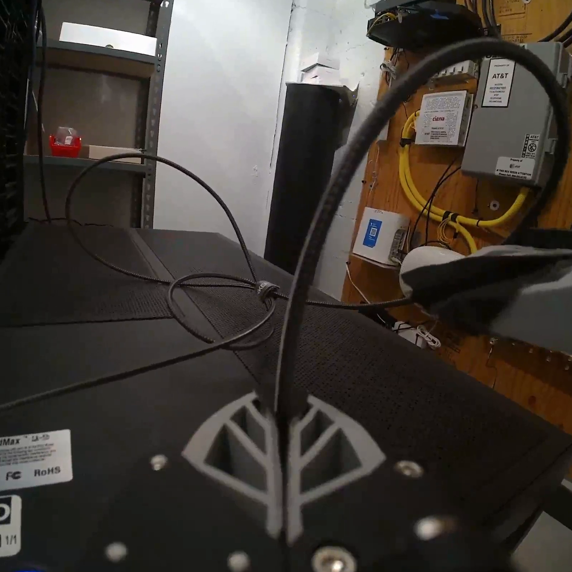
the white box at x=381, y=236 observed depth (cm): 132.5
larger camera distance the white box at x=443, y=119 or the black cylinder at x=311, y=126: black cylinder
